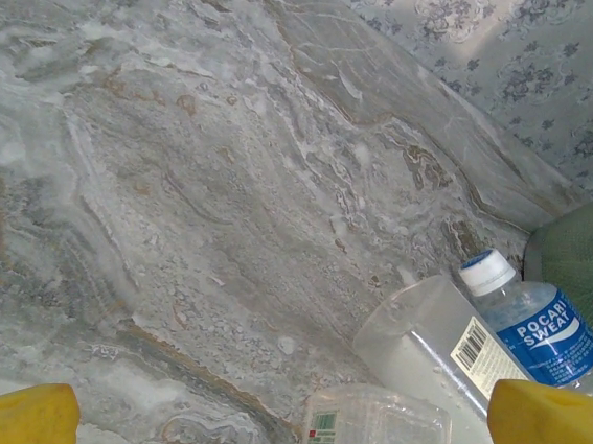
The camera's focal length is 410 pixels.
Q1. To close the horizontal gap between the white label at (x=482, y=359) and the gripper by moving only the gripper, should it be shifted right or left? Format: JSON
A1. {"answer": "right"}

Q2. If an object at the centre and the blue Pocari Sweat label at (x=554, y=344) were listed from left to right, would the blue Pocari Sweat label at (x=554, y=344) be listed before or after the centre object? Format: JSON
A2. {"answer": "after"}

